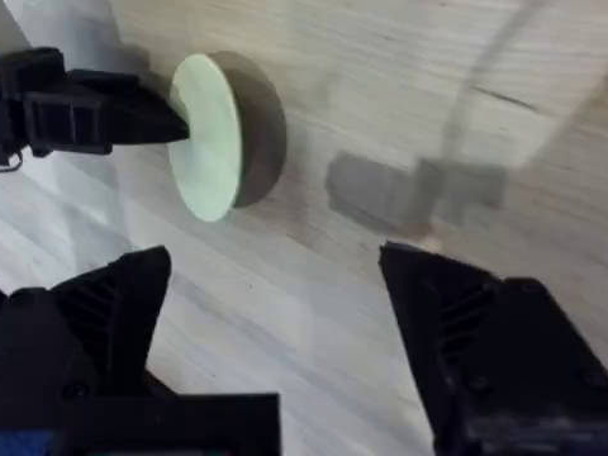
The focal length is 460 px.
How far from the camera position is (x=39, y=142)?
29.8 cm

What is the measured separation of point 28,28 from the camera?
422 millimetres

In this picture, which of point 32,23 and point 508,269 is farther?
point 32,23

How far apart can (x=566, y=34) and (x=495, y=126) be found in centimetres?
5.0

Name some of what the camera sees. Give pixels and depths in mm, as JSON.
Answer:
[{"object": "plate", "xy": [205, 137], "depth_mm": 325}]

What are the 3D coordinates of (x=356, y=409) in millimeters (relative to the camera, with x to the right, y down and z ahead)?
(40, 140, 361)

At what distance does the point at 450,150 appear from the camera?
26.2cm

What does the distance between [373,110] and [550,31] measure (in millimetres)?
94

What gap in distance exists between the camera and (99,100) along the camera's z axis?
29.0 centimetres

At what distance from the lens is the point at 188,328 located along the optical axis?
1.446ft

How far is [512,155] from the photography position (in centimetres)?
24.7

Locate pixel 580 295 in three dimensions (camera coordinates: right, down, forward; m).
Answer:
(0.144, 0.035, 0.253)

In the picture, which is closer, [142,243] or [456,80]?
[456,80]

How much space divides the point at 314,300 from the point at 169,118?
172mm

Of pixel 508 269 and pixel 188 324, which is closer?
pixel 508 269

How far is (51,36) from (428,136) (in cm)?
35.7

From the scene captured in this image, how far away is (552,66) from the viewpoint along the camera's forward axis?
226 mm

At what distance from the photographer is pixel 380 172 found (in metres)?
0.287
